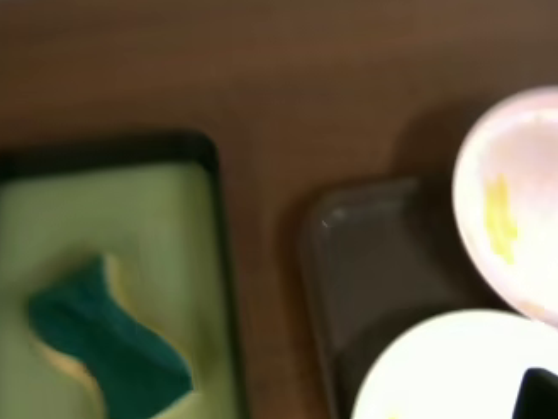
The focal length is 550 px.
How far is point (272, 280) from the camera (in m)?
0.408
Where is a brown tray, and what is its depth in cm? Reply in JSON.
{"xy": [390, 273], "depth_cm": 40.6}
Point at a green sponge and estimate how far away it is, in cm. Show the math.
Position in the image: (97, 343)
Edge pixels: (61, 282), (156, 416)
Size in pixels = √((156 - 61)² + (416 - 282)²) = 164 px
Real size ≈ 11.0 cm
Depth = focal length × real size / size in pixels = 550 × 11.0 / 164 = 36.9 cm
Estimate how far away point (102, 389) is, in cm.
34.7
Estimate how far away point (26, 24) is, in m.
0.526
